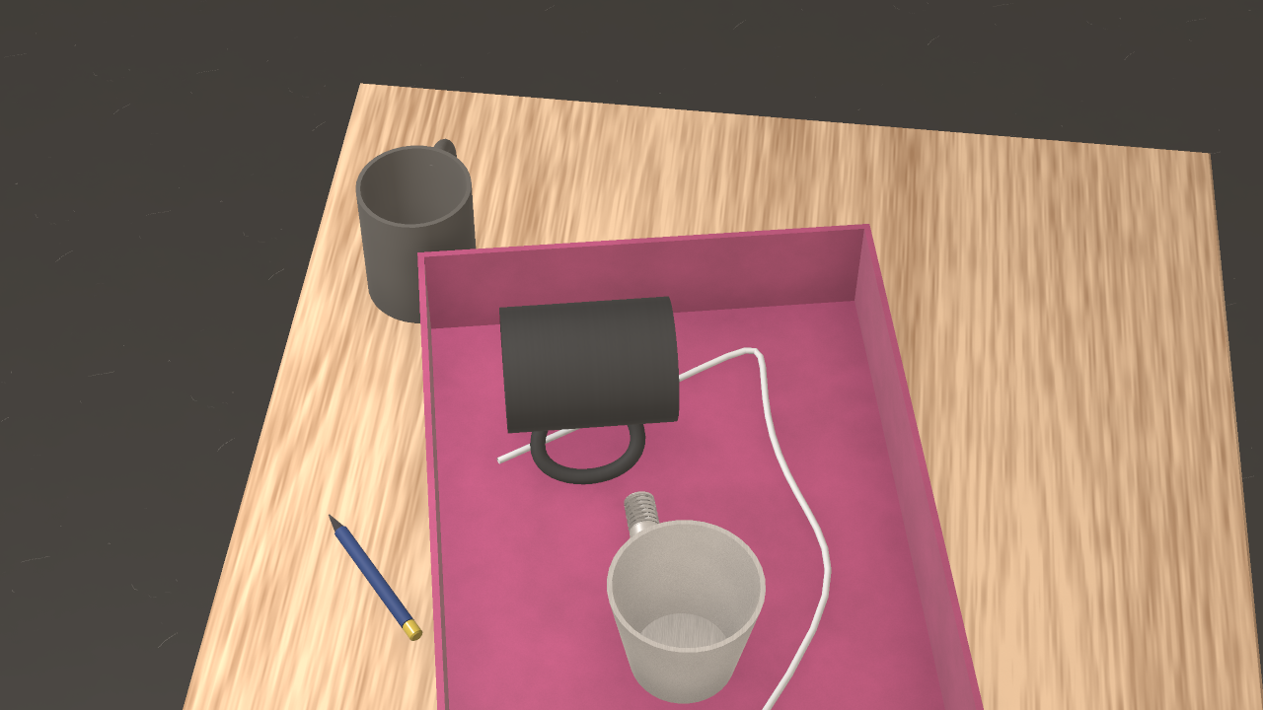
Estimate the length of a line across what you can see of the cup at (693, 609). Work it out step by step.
True size ≈ 10.3 cm
Endpoints: (664, 521), (720, 689)
Apparent size = √((720 − 664)² + (689 − 521)²) = 177 px
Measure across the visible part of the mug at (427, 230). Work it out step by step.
True size ≈ 7.4 cm
Endpoints: (363, 239), (474, 225)
Apparent size = √((474 − 363)² + (239 − 225)²) = 112 px
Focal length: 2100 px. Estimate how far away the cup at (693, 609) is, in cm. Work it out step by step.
Distance from the camera = focal length × true size ÷ apparent size = 2100 × 10.3 ÷ 177 = 122.2 cm
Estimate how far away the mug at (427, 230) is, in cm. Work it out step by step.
Distance from the camera = focal length × true size ÷ apparent size = 2100 × 7.4 ÷ 112 = 138.8 cm
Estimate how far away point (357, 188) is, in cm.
138.7
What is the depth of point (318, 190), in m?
2.358
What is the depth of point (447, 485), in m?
1.345
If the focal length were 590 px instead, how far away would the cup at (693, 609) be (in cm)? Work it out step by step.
Distance from the camera = focal length × true size ÷ apparent size = 590 × 10.3 ÷ 177 = 34.3 cm
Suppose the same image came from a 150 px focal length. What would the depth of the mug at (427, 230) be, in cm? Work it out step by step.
Distance from the camera = focal length × true size ÷ apparent size = 150 × 7.4 ÷ 112 = 9.9 cm
